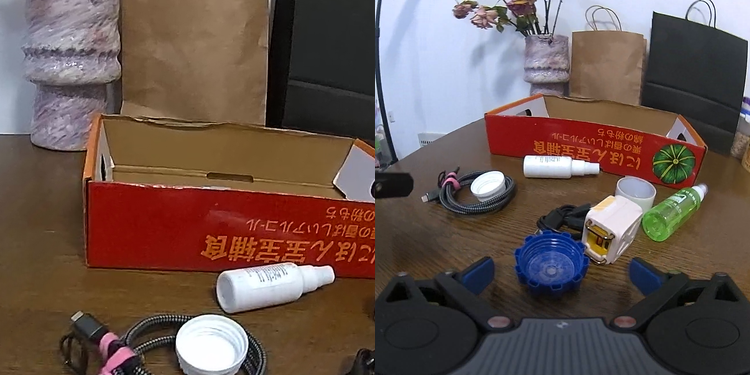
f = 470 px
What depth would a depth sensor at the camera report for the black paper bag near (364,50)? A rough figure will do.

about 592 mm

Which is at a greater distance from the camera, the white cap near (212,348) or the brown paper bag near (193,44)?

the brown paper bag

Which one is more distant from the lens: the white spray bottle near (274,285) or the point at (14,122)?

the point at (14,122)

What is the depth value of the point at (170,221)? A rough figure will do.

about 331 mm

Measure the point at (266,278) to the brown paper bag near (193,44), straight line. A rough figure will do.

about 407 mm

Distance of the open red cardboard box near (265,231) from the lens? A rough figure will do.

about 345 mm

